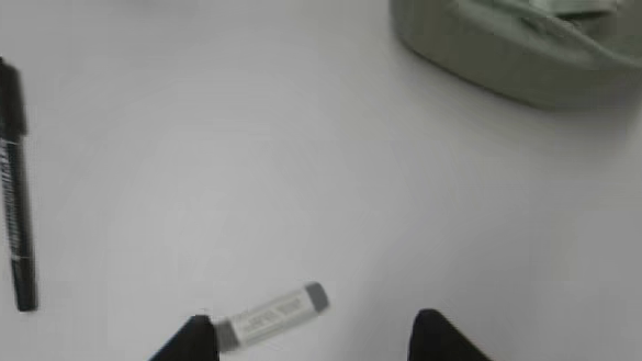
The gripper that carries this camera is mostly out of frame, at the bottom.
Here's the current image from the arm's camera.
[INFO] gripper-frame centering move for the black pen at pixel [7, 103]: 162 millimeters left and 21 millimeters up
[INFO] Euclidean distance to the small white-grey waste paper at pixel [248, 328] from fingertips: 167 millimeters
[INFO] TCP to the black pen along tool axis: 201 millimeters
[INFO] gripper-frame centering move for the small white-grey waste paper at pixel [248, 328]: 33 millimeters left and 84 millimeters down
